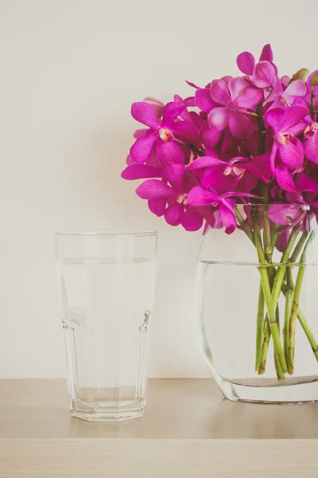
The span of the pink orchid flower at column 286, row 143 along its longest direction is 6.1 cm.
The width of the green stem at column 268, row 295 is 0.5 cm.
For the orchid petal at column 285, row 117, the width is 1.9 cm.
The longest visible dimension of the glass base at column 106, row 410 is 5.6 cm.
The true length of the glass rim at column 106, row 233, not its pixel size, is 8.1 cm.
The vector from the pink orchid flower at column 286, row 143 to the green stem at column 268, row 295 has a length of 11.9 cm.
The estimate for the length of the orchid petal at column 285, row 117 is 3.2 cm.
